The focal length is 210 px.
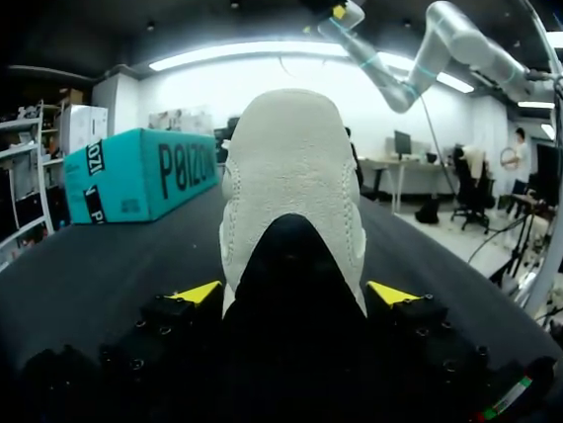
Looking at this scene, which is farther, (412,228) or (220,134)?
(220,134)

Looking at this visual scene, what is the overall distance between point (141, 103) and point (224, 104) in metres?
1.735

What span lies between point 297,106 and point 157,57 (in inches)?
147.89

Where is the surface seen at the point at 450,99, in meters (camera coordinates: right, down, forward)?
(3.392, -2.314, 2.719)

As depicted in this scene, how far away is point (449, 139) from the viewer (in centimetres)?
296.8

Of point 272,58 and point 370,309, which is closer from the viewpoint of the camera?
point 370,309

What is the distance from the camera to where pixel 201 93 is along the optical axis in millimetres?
2839

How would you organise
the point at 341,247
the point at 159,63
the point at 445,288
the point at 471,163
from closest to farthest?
the point at 341,247
the point at 445,288
the point at 471,163
the point at 159,63

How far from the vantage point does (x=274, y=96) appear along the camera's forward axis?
0.070 meters

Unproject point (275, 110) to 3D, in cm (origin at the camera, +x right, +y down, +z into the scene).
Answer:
(-0.3, -3.7, 7.0)

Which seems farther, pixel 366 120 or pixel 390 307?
pixel 366 120

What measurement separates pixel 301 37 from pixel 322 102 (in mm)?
3272

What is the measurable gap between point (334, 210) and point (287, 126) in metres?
0.033

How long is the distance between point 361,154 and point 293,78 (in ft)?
5.420

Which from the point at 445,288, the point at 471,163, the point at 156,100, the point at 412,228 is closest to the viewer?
the point at 445,288

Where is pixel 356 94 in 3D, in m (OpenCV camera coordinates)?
(1.180, -1.908, 2.848)

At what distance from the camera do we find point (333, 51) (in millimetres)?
2436

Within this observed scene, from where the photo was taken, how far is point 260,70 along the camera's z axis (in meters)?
2.755

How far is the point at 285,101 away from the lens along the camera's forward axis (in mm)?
70

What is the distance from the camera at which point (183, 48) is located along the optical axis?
2176 millimetres

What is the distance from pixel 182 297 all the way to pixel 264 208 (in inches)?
2.19

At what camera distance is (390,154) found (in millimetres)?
3072

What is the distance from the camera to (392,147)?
10.049 ft
